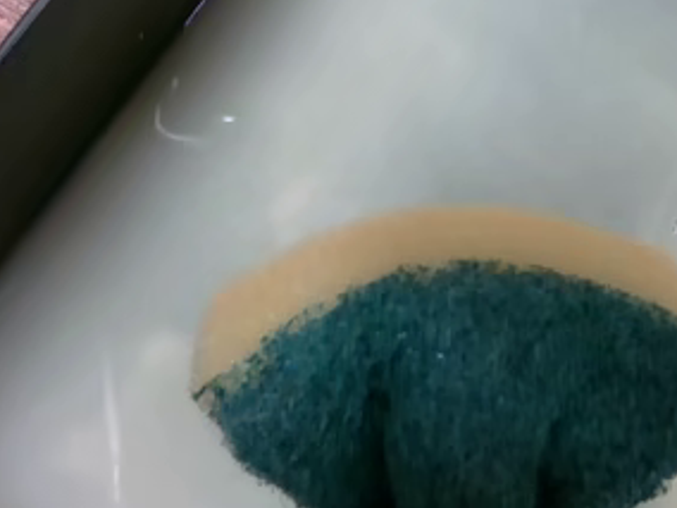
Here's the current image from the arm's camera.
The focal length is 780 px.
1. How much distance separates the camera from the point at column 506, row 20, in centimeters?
14.4
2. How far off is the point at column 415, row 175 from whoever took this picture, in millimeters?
145
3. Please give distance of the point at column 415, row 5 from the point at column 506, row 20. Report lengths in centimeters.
1.7
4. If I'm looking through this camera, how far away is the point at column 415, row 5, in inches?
5.6
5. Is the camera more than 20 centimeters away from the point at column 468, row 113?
no
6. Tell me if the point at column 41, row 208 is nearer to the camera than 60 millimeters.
no
